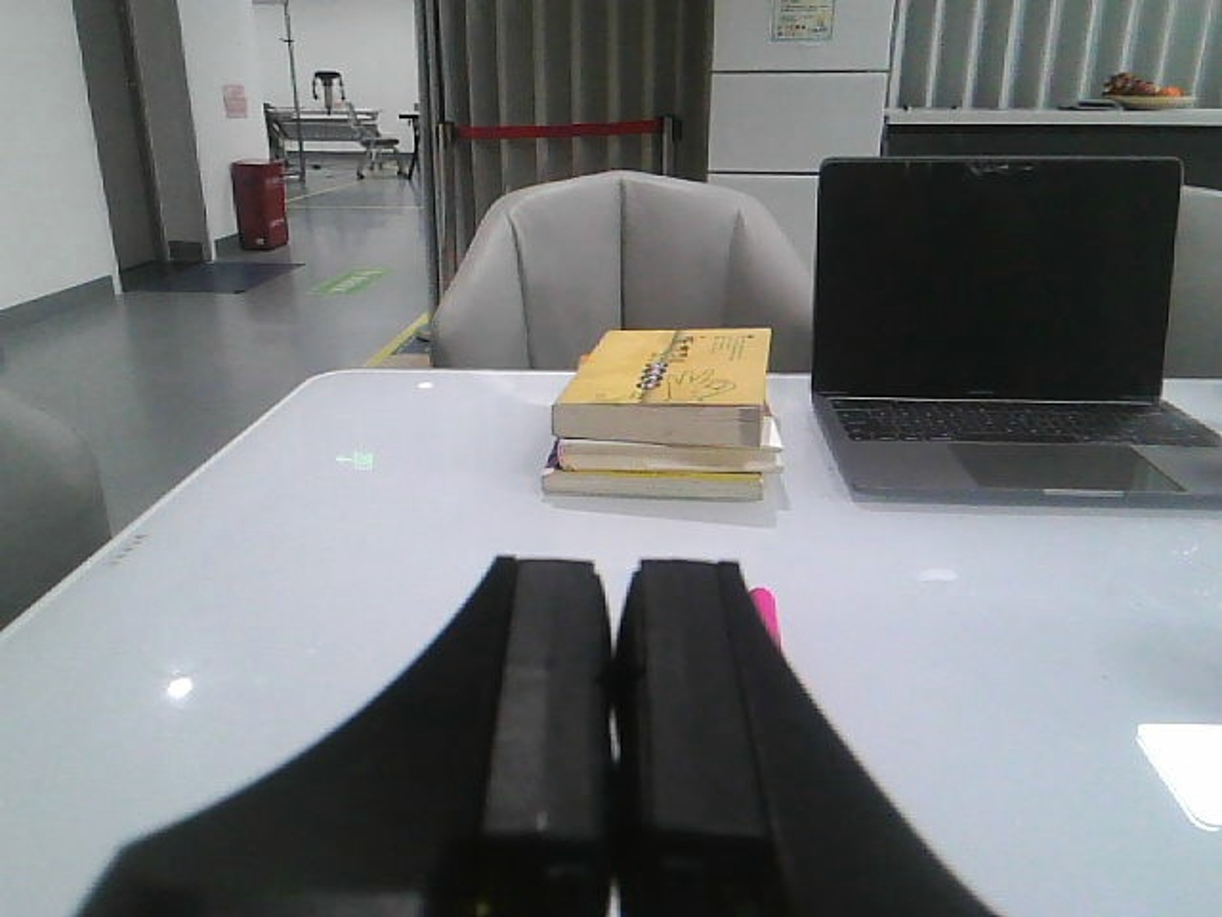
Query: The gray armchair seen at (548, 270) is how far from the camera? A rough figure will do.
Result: 118cm
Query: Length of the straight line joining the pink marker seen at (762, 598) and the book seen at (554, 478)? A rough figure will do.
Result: 21cm
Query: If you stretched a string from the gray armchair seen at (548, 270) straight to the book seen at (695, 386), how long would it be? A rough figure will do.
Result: 55cm
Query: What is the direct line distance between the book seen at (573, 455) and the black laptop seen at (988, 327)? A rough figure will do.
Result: 41cm
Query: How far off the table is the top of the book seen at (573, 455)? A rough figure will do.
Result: 4cm
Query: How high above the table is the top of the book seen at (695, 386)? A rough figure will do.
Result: 7cm
